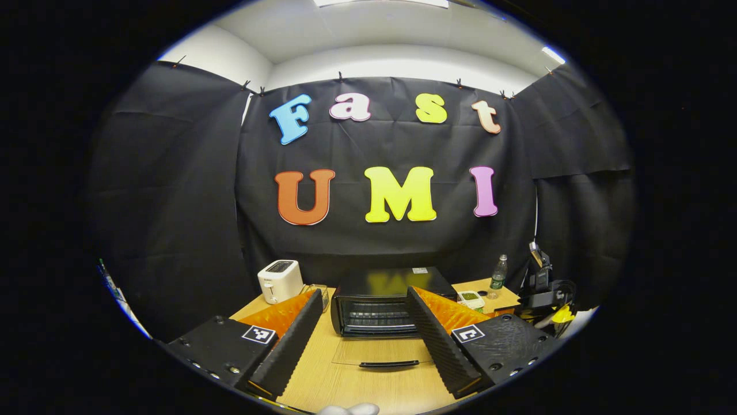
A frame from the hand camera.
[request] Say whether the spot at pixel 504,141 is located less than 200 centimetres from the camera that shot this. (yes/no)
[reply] Yes.
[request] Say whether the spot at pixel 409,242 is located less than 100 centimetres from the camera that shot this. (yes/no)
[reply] Yes.
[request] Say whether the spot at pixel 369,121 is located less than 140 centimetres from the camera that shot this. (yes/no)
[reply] Yes.
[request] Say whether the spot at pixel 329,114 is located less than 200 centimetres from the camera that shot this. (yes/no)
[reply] Yes.
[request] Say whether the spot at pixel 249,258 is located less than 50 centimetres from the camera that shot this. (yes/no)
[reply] No.
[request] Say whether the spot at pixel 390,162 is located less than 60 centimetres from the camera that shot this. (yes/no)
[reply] No.
